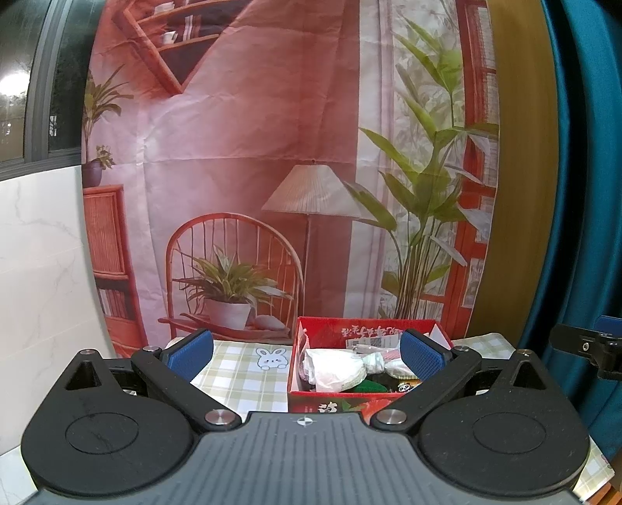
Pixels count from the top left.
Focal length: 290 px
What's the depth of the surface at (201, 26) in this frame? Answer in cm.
55.1 centimeters
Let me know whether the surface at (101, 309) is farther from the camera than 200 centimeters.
No
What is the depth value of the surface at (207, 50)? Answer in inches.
22.7 inches
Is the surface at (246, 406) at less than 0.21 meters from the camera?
No
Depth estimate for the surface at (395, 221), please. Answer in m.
0.691 meters
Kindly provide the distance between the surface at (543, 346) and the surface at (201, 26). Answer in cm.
140.9 centimeters
